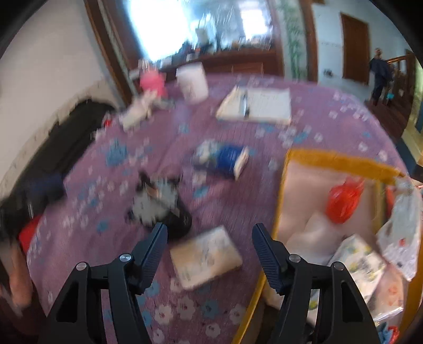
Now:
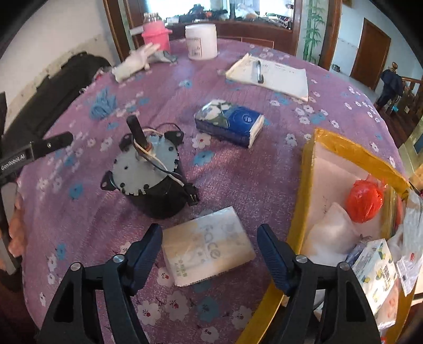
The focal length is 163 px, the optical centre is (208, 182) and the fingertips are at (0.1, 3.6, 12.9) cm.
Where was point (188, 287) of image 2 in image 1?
[194, 291]
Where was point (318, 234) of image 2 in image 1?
[297, 242]
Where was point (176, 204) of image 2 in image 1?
[180, 229]
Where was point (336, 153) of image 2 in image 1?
[313, 166]
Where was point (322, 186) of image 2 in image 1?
[302, 199]
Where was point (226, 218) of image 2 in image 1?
[218, 235]
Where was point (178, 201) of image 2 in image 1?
[182, 227]
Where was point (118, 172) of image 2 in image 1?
[136, 209]
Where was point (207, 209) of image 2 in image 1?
[205, 231]
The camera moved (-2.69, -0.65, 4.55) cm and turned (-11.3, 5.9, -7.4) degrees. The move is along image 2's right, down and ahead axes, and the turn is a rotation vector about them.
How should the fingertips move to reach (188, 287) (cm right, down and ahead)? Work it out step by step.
Match in image 1: (194, 291)
Lens distortion: too large to triangulate
Estimated depth ≈ 11.5 cm
Right of the camera ≈ -1.7 cm
Down from the camera ≈ 8.8 cm
Offset = (right, down, depth) - fingertips = (-1.7, 8.8, 11.5) - (0.1, 3.6, 12.9) = (-1.8, 5.2, -1.4) cm
Between the fingers? no
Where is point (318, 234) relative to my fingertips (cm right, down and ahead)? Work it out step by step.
Match in image 1: (297, 242)
Lens distortion: too large to triangulate
Estimated depth ≈ 11.0 cm
Right of the camera ≈ 9.3 cm
Down from the camera ≈ 4.4 cm
Offset = (right, down, depth) - fingertips = (9.3, 4.4, 11.0) - (0.1, 3.6, 12.9) = (9.2, 0.8, -1.9) cm
Between the fingers? no
